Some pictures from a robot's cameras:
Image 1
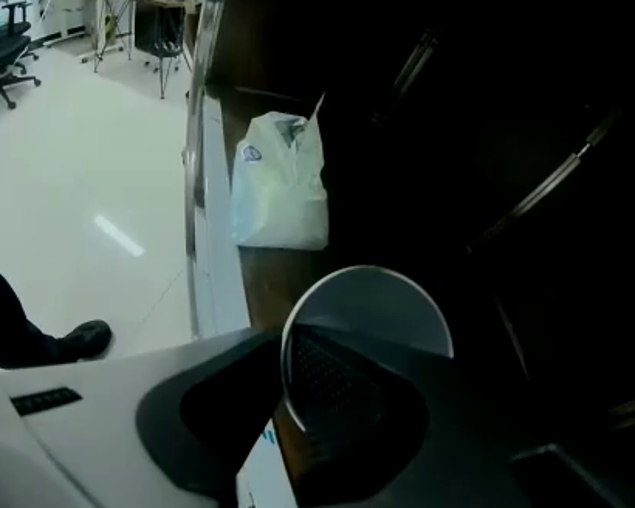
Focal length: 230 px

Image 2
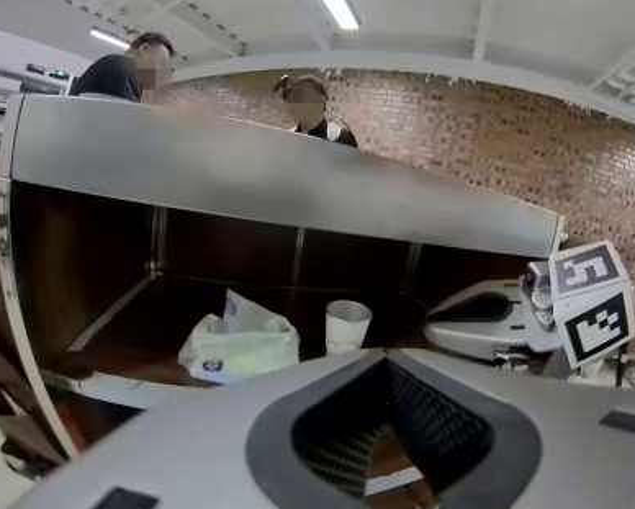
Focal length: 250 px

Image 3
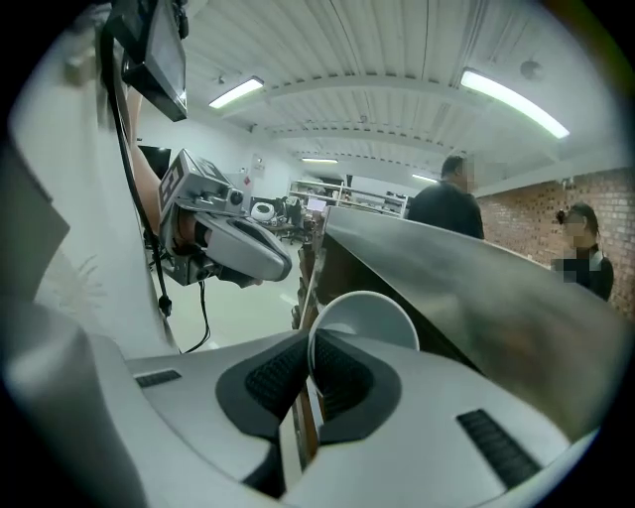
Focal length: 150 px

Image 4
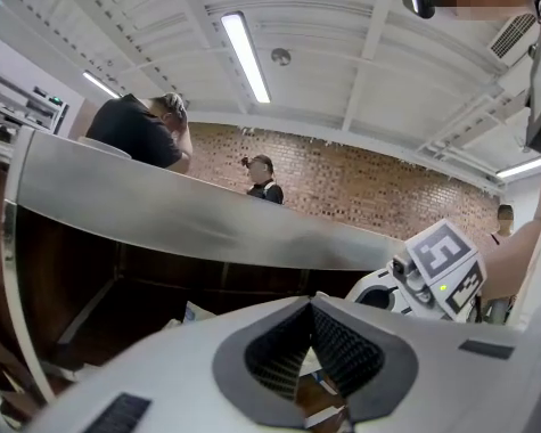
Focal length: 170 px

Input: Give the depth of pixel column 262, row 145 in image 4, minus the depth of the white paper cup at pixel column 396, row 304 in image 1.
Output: 238.7 cm
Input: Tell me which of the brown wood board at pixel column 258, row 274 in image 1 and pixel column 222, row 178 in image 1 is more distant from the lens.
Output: pixel column 222, row 178 in image 1
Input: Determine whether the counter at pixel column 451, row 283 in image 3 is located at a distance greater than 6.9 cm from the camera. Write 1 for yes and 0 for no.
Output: 1
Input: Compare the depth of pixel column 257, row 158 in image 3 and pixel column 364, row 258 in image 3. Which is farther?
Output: pixel column 257, row 158 in image 3
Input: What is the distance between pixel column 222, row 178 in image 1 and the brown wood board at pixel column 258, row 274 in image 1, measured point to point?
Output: roughly 11.4 cm
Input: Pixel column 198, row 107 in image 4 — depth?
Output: roughly 277.9 cm
